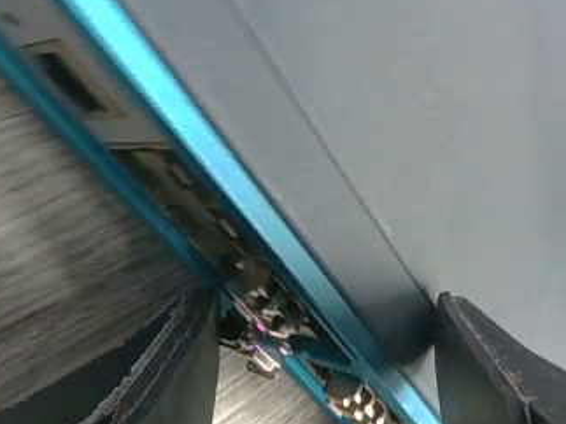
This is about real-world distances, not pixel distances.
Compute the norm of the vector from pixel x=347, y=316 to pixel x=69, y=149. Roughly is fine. approx. 6 cm
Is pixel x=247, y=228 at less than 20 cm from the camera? yes
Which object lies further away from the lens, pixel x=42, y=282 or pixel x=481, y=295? pixel x=481, y=295
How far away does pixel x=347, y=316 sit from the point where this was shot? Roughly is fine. approx. 13 cm
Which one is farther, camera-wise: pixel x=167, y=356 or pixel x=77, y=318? pixel x=77, y=318
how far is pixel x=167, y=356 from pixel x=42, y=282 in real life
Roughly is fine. approx. 4 cm
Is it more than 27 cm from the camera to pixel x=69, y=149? no
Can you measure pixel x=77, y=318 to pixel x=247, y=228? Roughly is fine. approx. 5 cm
